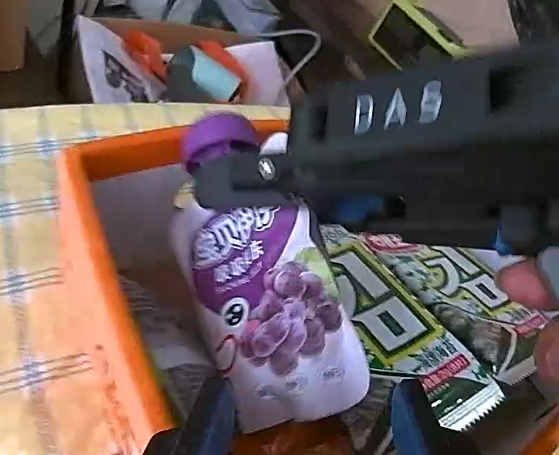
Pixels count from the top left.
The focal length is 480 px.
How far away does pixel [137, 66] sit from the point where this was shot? 645 mm
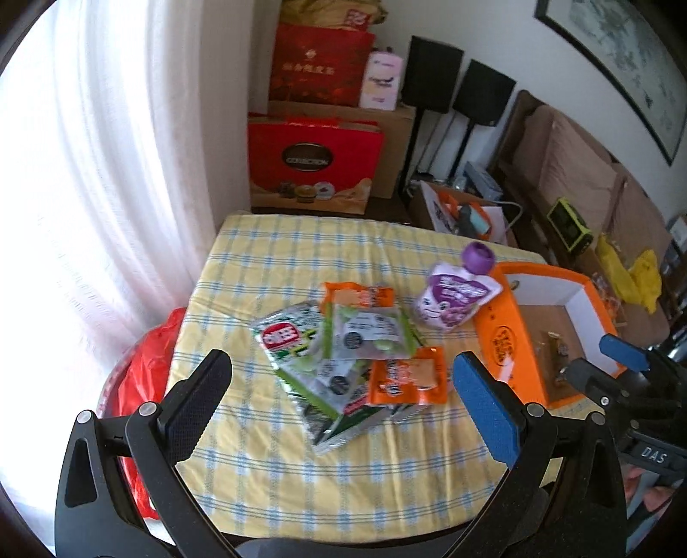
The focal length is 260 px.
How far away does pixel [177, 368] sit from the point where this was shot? 219 mm
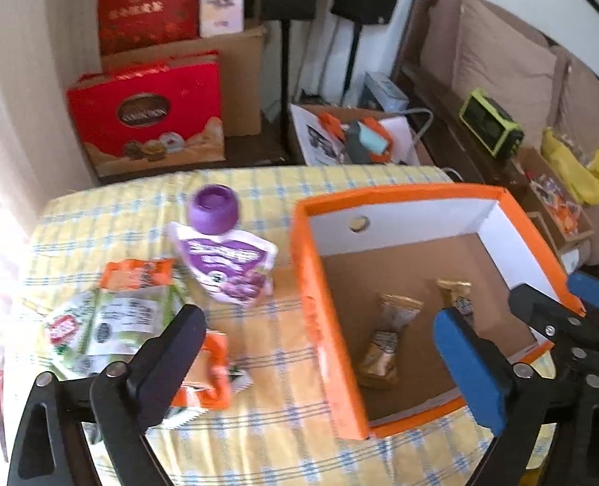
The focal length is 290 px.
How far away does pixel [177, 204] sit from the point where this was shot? 307 mm
